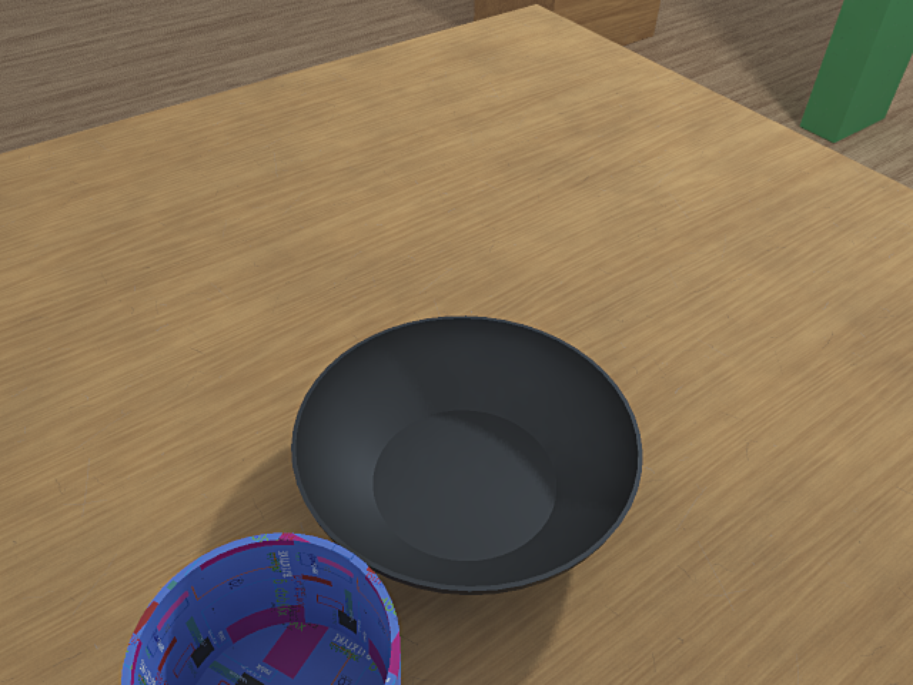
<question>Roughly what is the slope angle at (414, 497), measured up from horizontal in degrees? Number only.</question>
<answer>0</answer>
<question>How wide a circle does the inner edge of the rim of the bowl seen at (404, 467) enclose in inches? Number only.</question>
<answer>5.5</answer>
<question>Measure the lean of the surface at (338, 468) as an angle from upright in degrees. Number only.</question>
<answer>50</answer>
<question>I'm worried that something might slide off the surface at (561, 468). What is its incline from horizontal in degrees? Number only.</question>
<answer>33</answer>
